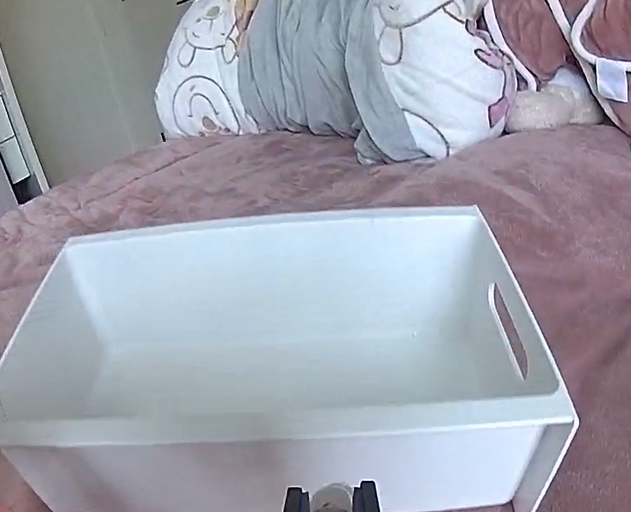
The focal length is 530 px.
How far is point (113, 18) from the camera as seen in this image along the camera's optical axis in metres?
2.670

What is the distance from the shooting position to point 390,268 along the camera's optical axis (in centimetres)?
36.3

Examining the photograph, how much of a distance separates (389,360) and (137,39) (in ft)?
9.493

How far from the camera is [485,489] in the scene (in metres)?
0.251

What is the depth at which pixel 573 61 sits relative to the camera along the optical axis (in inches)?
30.48

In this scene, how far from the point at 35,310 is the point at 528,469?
0.981ft

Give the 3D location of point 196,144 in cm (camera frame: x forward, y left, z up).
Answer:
(122.8, 28.0, 27.3)

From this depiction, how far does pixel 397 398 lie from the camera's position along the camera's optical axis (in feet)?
1.120

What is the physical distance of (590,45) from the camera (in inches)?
27.02

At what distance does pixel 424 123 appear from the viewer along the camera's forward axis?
0.729m

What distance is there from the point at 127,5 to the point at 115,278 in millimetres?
2844

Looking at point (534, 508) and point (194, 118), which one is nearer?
point (534, 508)

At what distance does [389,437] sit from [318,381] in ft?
0.479

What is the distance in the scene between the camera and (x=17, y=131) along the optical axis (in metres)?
2.011

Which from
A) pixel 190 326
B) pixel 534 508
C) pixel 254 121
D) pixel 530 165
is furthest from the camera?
pixel 254 121

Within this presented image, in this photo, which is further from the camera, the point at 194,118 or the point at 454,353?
the point at 194,118

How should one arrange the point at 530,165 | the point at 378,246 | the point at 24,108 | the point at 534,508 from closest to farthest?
1. the point at 534,508
2. the point at 378,246
3. the point at 530,165
4. the point at 24,108

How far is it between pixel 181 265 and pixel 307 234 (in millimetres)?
89

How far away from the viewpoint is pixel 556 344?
377mm

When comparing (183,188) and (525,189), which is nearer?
(525,189)

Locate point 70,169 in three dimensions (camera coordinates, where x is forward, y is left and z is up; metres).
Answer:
(2.669, 1.319, 0.518)

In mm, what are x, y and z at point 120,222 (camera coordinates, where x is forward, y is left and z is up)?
(873, 332, 67)

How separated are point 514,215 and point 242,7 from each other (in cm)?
95.8
